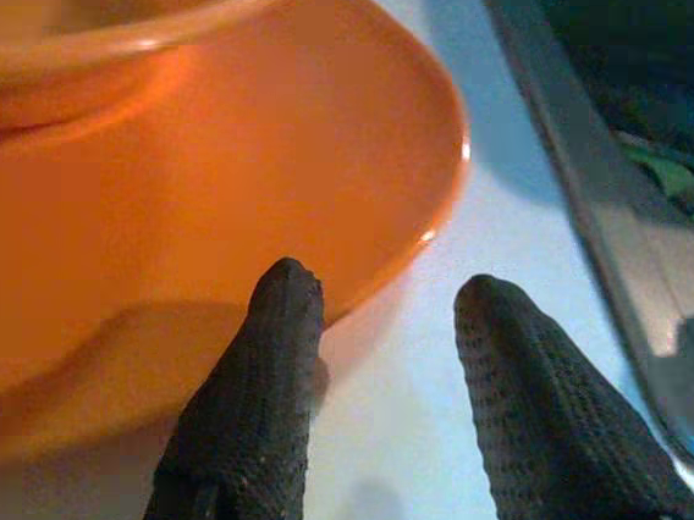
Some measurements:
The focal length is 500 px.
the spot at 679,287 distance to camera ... 17 cm
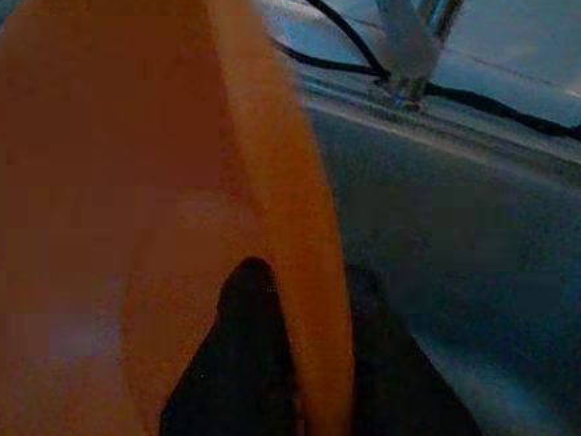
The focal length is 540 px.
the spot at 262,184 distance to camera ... 7 cm
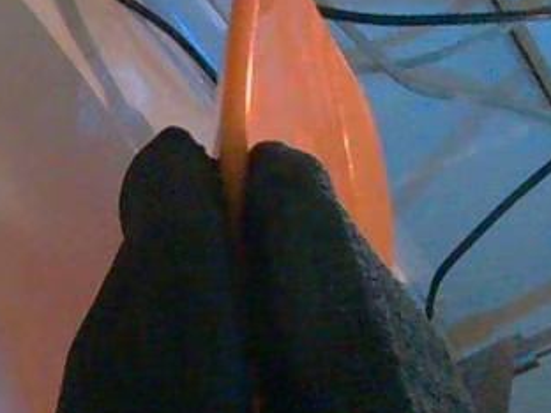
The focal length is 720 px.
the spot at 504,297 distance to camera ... 60 cm
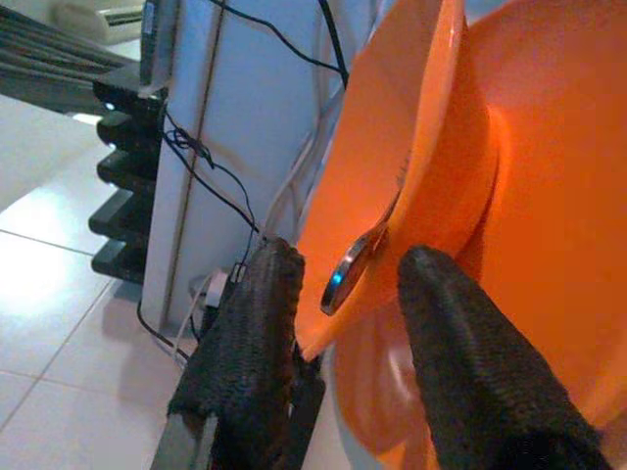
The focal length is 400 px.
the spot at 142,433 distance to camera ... 59 cm
